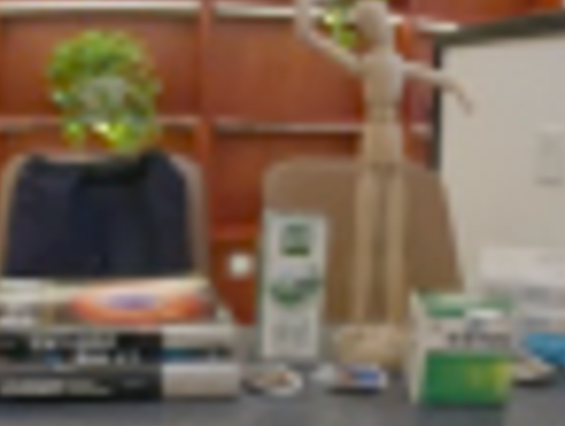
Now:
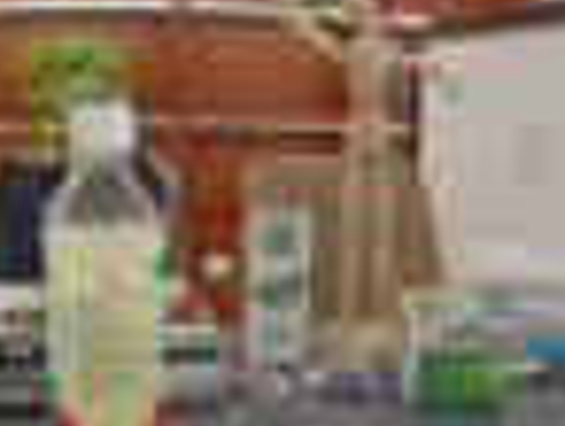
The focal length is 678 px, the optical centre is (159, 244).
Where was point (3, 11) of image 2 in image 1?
[32, 10]
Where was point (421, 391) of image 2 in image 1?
[428, 391]
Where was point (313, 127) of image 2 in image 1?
[337, 128]
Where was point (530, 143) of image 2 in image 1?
[547, 150]
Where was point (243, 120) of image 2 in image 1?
[269, 121]
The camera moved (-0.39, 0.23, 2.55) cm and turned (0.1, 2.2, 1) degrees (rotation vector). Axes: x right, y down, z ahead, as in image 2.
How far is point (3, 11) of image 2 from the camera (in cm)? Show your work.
Match in image 1: (32, 10)
Lens distortion: too large to triangulate
Depth: about 237.3 cm
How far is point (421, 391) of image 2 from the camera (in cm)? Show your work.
Match in image 1: (428, 391)
Lens distortion: too large to triangulate
Depth: about 48.7 cm
